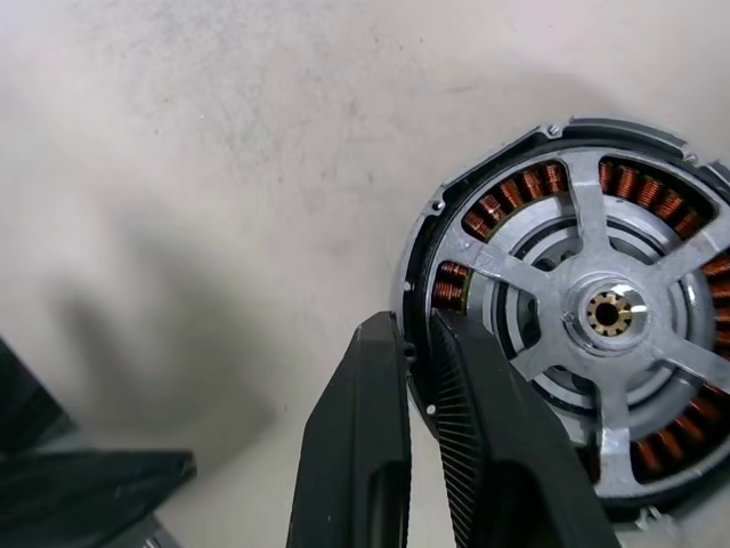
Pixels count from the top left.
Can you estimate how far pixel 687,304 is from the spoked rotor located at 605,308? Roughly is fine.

2 centimeters

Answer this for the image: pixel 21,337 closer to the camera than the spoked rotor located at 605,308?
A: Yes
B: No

B

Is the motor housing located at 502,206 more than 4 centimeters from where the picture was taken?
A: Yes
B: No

A

